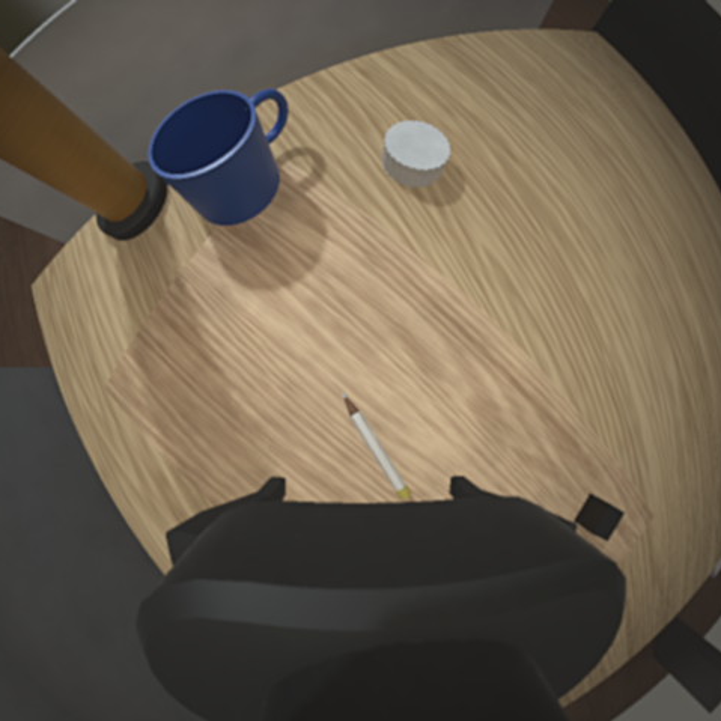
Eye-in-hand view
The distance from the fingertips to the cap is 10.2 inches.
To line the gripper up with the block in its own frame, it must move 3.7 inches down.
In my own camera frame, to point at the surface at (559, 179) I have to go up.
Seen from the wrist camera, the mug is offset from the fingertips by 5.5 inches left.
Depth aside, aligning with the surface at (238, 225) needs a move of 4.4 inches left and 7.3 inches up.
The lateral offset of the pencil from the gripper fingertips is 0.5 inches right.
